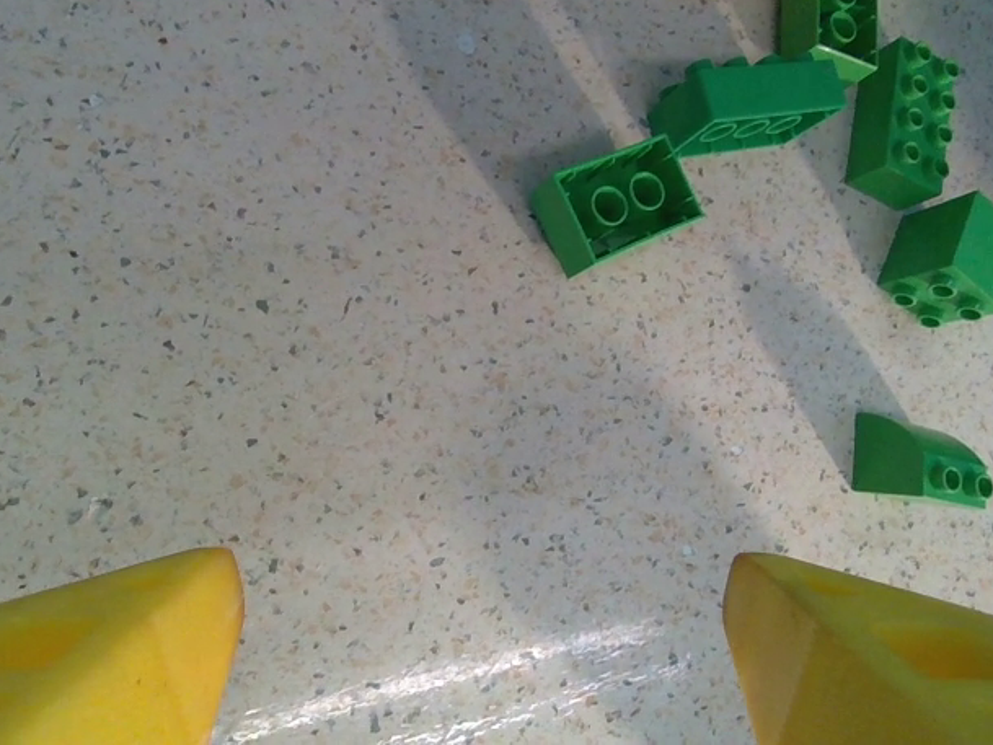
If this photo were turned upside down, would the green brick seen at (905,101) show up to the left or right of the green lego seen at (609,206)?
left
For someone standing behind the camera and looking the same way, is the green brick seen at (905,101) to their right or left?
right
